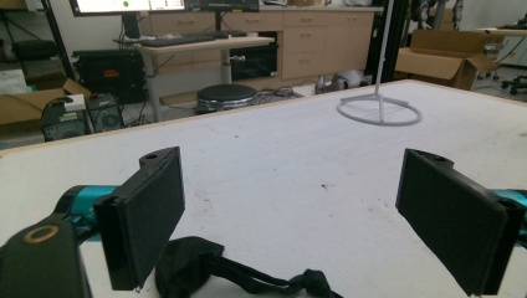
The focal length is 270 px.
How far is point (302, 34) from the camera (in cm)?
287.0
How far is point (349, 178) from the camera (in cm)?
28.4
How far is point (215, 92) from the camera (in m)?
1.380
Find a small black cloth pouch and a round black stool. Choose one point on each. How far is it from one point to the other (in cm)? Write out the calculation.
Small black cloth pouch: pixel (190, 260), depth ≈ 17.5 cm
Round black stool: pixel (224, 96), depth ≈ 131.8 cm
Offset in the image plane ≈ 36.0 cm
Depth offset = 131.8 − 17.5 = 114.3 cm
Straight-line distance = √(offset in the image plane² + depth offset²) = √(36.0² + 114.3²) = 119.8 cm
